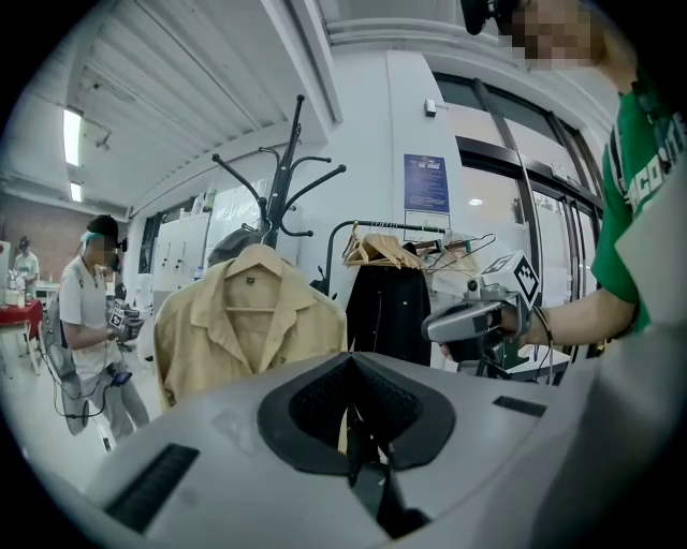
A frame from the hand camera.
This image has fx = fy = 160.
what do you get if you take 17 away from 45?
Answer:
45 minus 17 is 28.
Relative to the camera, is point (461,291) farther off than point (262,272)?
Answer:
Yes
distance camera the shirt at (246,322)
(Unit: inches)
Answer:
13.6 in
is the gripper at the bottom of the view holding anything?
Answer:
doesn't look like it
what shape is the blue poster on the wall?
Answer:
a tall rectangle
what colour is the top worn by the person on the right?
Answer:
green
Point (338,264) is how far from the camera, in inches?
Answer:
40.9 in
